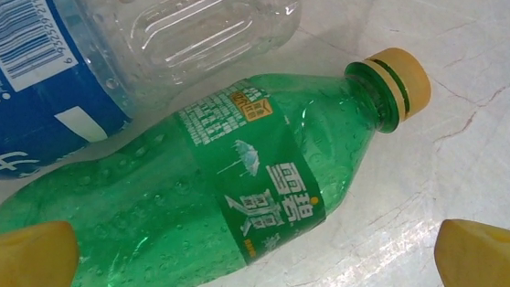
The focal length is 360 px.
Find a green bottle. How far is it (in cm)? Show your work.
Position in the image: (249, 167)
Opposite edges: (184, 109), (258, 257)
Apparent size = sqrt((258 - 184)^2 + (257 - 109)^2) = 165 px
Physical size ≈ 5.2 cm
Distance = focal length * physical size / apparent size = 360 * 5.2 / 165 = 11.3 cm
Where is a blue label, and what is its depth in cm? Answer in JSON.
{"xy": [37, 104], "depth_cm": 10.2}
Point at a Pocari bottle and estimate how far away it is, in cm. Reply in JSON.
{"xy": [79, 44], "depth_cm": 10.2}
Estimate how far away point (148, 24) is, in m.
0.11
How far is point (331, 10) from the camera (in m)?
0.18
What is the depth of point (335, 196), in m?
0.12
